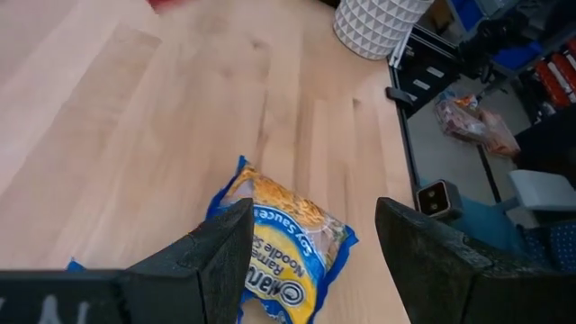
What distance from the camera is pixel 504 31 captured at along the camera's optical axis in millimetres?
616

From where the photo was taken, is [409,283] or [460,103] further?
[460,103]

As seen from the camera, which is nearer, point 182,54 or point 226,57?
point 182,54

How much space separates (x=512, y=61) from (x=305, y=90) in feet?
9.122

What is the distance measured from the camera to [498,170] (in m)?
2.258

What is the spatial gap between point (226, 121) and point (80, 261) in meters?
0.188

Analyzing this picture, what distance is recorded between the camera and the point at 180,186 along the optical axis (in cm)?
27.3

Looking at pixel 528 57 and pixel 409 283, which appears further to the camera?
pixel 528 57

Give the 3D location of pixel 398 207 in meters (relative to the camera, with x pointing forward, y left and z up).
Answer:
(0.096, -0.035, -0.014)

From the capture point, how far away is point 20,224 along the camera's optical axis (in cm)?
20.9

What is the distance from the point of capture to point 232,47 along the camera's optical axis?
401 mm

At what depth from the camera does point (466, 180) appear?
1.999 m

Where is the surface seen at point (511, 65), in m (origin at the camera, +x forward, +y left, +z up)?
(2.400, -1.843, 0.829)

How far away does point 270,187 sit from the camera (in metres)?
0.265

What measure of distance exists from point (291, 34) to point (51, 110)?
1.141 ft

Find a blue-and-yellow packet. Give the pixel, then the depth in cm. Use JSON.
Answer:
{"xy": [288, 238], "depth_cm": 23.9}

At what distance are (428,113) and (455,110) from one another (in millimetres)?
287

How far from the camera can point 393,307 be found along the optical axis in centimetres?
30.4
